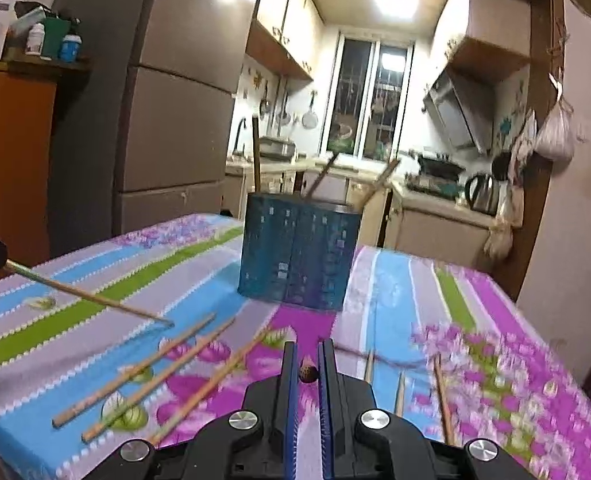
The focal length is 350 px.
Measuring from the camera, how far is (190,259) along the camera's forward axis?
570 mm

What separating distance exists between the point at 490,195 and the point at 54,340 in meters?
1.838

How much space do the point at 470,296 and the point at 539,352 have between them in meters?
0.211

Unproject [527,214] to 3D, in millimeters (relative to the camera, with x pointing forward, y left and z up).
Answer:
(1275, -986, 121)

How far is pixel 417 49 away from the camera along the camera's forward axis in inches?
121.54

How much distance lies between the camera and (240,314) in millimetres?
418

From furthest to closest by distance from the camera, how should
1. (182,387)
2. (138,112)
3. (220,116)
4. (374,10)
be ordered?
(374,10) > (220,116) > (138,112) > (182,387)

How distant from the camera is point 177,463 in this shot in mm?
63

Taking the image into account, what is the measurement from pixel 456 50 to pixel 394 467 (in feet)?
6.831

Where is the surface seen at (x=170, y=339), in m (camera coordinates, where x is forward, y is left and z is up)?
(0.340, 0.129, -0.101)

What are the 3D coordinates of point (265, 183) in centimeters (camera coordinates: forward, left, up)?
(207.1, 17.7, 33.4)

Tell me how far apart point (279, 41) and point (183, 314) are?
7.538ft

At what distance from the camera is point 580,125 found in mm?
1077

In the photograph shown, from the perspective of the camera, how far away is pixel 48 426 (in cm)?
18.3

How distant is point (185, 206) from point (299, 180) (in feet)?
6.719

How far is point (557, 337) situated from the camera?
127.7cm

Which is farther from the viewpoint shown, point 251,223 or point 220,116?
point 220,116

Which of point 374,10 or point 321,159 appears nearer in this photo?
point 374,10

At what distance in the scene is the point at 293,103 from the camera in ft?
11.210

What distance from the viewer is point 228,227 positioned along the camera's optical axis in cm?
83.3

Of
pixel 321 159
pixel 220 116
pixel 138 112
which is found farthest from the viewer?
pixel 321 159

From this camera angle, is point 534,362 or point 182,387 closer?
point 182,387

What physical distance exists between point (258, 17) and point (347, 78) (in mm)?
1837
